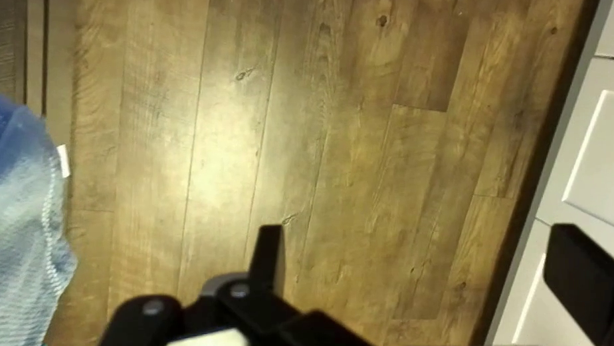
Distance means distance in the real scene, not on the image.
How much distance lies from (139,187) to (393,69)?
0.657 m

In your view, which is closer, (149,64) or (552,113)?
(149,64)

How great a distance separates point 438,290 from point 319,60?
772 mm

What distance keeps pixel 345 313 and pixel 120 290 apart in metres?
0.608

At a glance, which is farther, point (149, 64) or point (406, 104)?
point (406, 104)

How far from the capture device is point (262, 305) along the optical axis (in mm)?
109

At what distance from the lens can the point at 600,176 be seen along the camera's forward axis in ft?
3.698

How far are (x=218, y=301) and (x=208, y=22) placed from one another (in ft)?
3.334

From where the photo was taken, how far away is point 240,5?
3.462 ft

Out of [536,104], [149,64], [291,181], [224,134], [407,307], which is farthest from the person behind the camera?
[407,307]

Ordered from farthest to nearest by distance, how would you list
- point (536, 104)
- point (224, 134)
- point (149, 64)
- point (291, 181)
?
point (536, 104) > point (291, 181) > point (224, 134) > point (149, 64)

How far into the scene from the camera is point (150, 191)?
113.1 cm

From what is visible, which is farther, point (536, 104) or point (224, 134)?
point (536, 104)

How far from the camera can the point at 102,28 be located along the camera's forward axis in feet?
3.294

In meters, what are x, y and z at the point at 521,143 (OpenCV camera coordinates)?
(0.599, -0.082, 1.341)

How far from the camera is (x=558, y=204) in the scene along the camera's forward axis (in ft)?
4.066

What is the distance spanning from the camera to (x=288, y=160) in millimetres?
1193

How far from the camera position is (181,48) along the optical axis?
1.053 m

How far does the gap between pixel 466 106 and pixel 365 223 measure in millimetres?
405

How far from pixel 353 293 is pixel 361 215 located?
23.8 centimetres

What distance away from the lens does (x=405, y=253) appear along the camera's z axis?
53.67 inches

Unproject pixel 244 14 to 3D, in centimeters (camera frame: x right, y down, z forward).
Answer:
(-13.2, -33.5, 106.1)

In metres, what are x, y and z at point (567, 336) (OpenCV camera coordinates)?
(0.628, 0.394, 1.132)
